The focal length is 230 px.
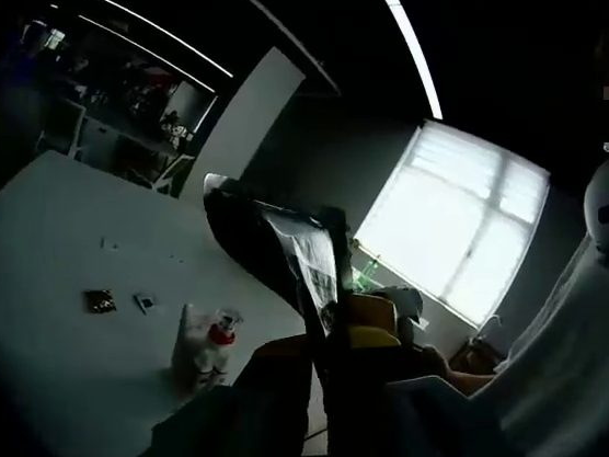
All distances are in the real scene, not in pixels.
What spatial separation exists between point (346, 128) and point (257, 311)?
9.751ft

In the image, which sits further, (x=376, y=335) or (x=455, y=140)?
(x=455, y=140)

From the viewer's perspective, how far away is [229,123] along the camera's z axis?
2606mm

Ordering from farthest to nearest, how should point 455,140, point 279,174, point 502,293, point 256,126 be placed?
point 279,174
point 256,126
point 455,140
point 502,293

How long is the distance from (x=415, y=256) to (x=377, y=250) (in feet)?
1.450

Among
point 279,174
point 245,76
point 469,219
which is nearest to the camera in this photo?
point 469,219

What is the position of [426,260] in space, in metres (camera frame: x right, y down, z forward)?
(1.235, 0.334, 2.112)

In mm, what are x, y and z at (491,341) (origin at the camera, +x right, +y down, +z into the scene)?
(1673, 1068, 1411)

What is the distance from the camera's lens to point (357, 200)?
270.1 centimetres

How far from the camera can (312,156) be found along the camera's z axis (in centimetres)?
323.3

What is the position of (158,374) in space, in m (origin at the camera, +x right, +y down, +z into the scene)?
(-0.261, 0.255, 0.285)

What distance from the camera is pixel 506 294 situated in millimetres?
1463

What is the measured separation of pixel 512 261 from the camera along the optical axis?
1539 millimetres

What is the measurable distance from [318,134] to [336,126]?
0.313 meters

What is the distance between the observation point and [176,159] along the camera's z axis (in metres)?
1.597

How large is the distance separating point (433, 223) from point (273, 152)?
2.698m

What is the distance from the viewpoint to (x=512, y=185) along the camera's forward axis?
164.4 cm

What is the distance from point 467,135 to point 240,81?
2894 mm

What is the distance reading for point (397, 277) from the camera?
220.6 centimetres

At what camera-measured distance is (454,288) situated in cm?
187.1

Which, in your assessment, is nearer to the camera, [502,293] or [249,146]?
[502,293]

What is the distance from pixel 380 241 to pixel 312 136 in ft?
6.282

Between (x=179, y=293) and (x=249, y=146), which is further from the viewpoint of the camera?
(x=249, y=146)
